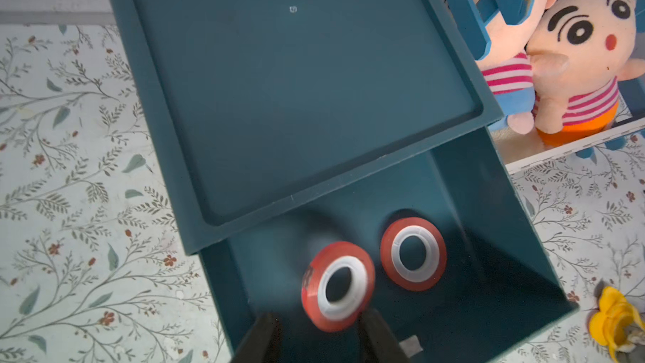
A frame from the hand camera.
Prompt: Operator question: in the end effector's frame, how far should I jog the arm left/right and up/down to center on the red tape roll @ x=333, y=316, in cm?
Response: 0.5 centimeters right, 5.3 centimeters down

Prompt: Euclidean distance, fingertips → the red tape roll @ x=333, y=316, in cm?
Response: ~6.8 centimeters

